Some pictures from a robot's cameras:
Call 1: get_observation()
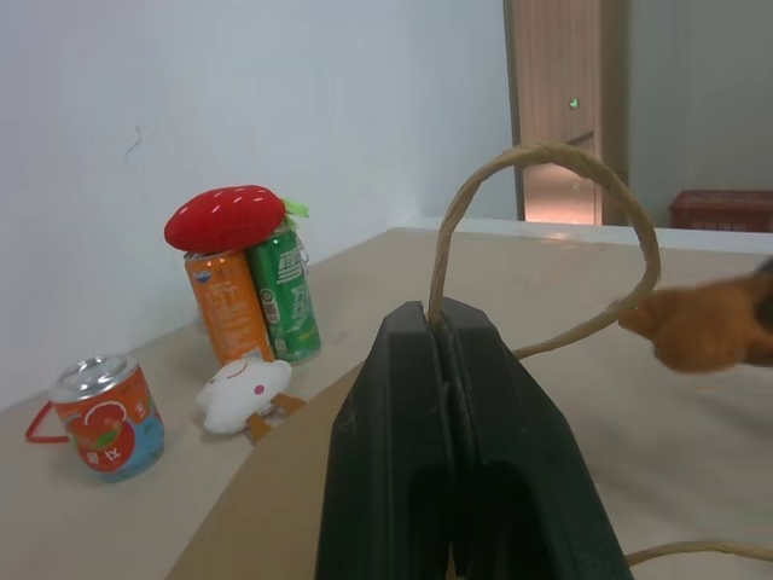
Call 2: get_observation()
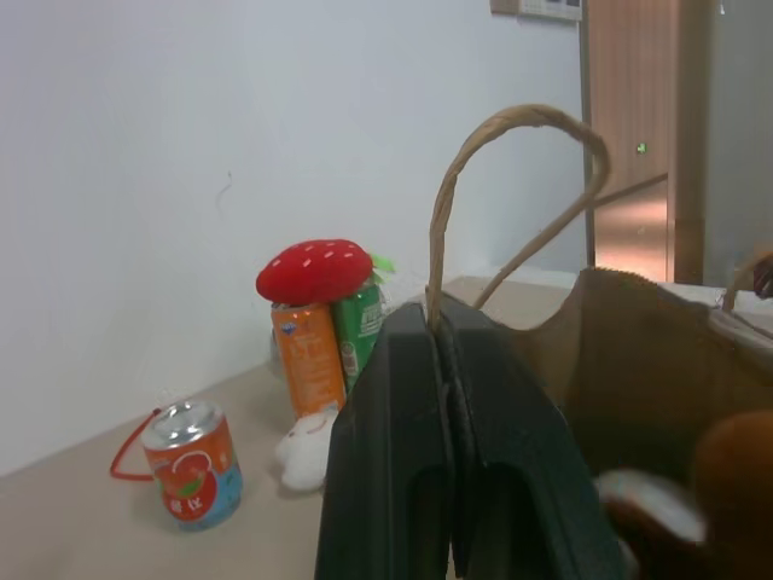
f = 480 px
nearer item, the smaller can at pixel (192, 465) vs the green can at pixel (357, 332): smaller can
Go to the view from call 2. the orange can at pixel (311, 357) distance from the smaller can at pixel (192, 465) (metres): 0.144
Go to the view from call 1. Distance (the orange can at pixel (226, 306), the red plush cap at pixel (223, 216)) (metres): 0.087
